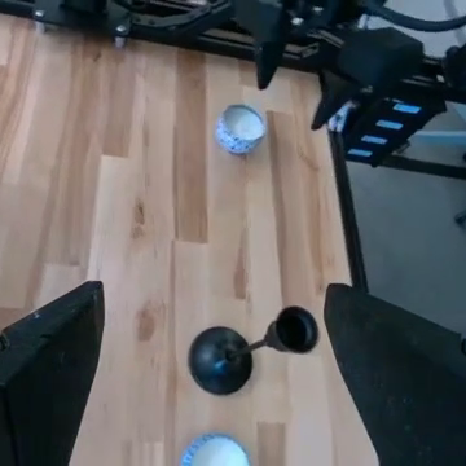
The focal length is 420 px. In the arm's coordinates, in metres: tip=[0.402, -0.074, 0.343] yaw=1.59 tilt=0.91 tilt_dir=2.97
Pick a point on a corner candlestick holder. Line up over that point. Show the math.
Corner candlestick holder: pixel (220, 360)
Going straight down, the gripper lands at: (106, 436)
Offset right in the image ≈ 0.105 m
Offset up in the image ≈ 0.069 m
Image right, in the arm's axes = (cos(yaw), sin(yaw)) = (cos(1.59), sin(1.59)) = (-0.019, 1.000)
Image up, in the arm's axes = (-sin(yaw), cos(yaw)) = (-1.000, -0.019)
Move = offset right × image right + offset up × image up = 0.105 × (-0.019, 1.000) + 0.069 × (-1.000, -0.019) = (-0.071, 0.104) m
Goal = tip + move = (0.402, -0.074) + (-0.071, 0.104) = (0.331, 0.030) m
Distance to move = √((-0.071)² + 0.104²) = 0.126 m
Already lined up (within 0.02 m)? 0.126 ≥ 0.02, so no
